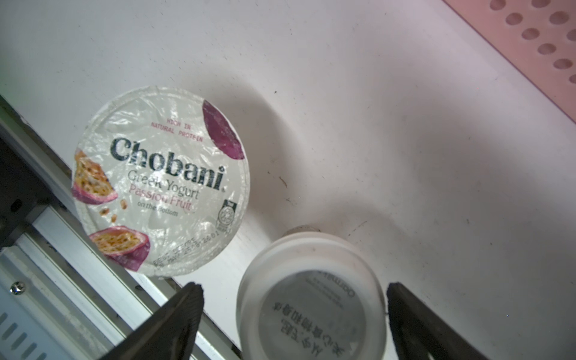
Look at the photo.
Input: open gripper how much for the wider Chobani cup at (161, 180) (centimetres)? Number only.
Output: 9.3
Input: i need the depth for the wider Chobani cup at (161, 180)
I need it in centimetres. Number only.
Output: 10.9
